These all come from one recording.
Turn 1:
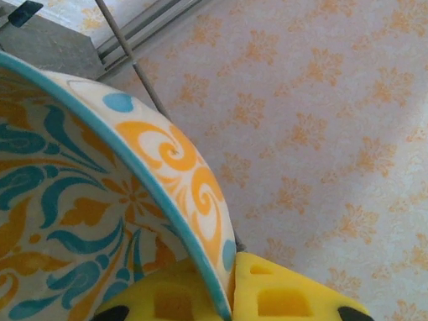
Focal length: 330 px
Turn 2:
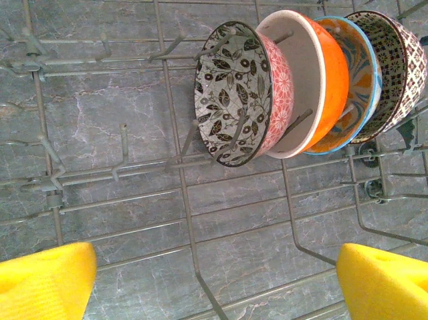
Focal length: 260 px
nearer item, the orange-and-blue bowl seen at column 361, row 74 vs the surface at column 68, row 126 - The orange-and-blue bowl seen at column 361, row 74
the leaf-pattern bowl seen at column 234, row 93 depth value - 269 mm
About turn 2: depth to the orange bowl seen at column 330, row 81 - 170 mm
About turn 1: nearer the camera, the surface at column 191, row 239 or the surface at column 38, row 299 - The surface at column 191, row 239
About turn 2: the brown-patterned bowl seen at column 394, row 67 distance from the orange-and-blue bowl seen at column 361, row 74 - 22 mm
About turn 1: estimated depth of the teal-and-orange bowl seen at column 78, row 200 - 141 mm
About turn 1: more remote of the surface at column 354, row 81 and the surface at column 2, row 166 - The surface at column 354, row 81
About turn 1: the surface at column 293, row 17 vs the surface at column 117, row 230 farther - The surface at column 293, row 17
